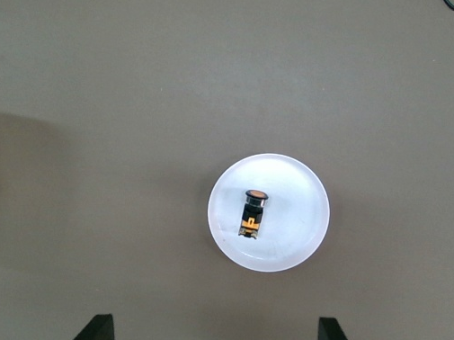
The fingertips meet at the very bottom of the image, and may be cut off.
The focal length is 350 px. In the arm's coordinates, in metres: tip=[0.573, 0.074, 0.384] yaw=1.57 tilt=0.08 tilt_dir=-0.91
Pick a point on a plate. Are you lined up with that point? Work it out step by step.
Plate: pixel (298, 229)
Where the gripper would land: (247, 198)
Gap right in the picture ≈ 0.078 m
Gap up in the picture ≈ -0.052 m
Picture right, in the arm's axes = (cos(yaw), sin(yaw)) = (cos(1.57), sin(1.57)) = (0.001, 1.000)
Picture up, in the arm's axes = (-sin(yaw), cos(yaw)) = (-1.000, 0.001)
Move = gap right * picture right + gap up * picture up = 0.078 * (0.001, 1.000) + (-0.052) * (-1.000, 0.001) = (0.052, 0.078) m
Target = tip + move = (0.573, 0.074) + (0.052, 0.078) = (0.625, 0.152) m
Distance to move = sqrt(0.052^2 + 0.078^2) = 0.094 m
Lined up (within 0.02 m)? 0.094 >= 0.02, so no
